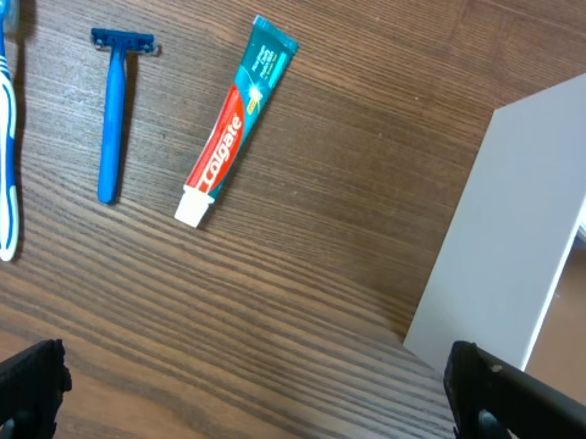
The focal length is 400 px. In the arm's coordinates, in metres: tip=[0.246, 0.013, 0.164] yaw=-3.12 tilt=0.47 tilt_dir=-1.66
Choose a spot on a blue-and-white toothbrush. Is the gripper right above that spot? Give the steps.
Blue-and-white toothbrush: pixel (4, 103)
Where the gripper would land: (241, 273)
Offset right in the picture ≈ -0.153 m
Offset up in the picture ≈ 0.108 m
Picture right, in the arm's axes = (cos(yaw), sin(yaw)) = (cos(-3.12), sin(-3.12)) = (-1.000, -0.022)
Picture up, in the arm's axes = (-sin(yaw), cos(yaw)) = (0.022, -1.000)
Move = offset right * picture right + offset up * picture up = -0.153 * (-1.000, -0.022) + 0.108 * (0.022, -1.000) = (0.155, -0.105) m
Target = tip + move = (0.246, 0.013) + (0.155, -0.105) = (0.401, -0.092) m
Distance to move = sqrt(0.155^2 + (-0.105)^2) = 0.187 m
Lined up (within 0.02 m)? 0.187 >= 0.02, so no
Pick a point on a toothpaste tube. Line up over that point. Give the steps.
Toothpaste tube: pixel (272, 48)
Where the gripper would land: (241, 273)
Offset right in the picture ≈ 0.018 m
Offset up in the picture ≈ 0.151 m
Picture right, in the arm's axes = (cos(yaw), sin(yaw)) = (cos(-3.12), sin(-3.12)) = (-1.000, -0.022)
Picture up, in the arm's axes = (-sin(yaw), cos(yaw)) = (0.022, -1.000)
Move = offset right * picture right + offset up * picture up = 0.018 * (-1.000, -0.022) + 0.151 * (0.022, -1.000) = (-0.015, -0.151) m
Target = tip + move = (0.246, 0.013) + (-0.015, -0.151) = (0.231, -0.138) m
Distance to move = sqrt((-0.015)^2 + (-0.151)^2) = 0.152 m
Lined up before moving (within 0.02 m)? 0.152 >= 0.02, so no
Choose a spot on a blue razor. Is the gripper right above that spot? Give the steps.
Blue razor: pixel (126, 42)
Where the gripper would land: (241, 273)
Offset right in the picture ≈ -0.077 m
Offset up in the picture ≈ 0.151 m
Picture right, in the arm's axes = (cos(yaw), sin(yaw)) = (cos(-3.12), sin(-3.12)) = (-1.000, -0.022)
Picture up, in the arm's axes = (-sin(yaw), cos(yaw)) = (0.022, -1.000)
Move = offset right * picture right + offset up * picture up = -0.077 * (-1.000, -0.022) + 0.151 * (0.022, -1.000) = (0.080, -0.149) m
Target = tip + move = (0.246, 0.013) + (0.080, -0.149) = (0.326, -0.136) m
Distance to move = sqrt(0.080^2 + (-0.149)^2) = 0.169 m
Lined up (within 0.02 m)? 0.169 >= 0.02, so no
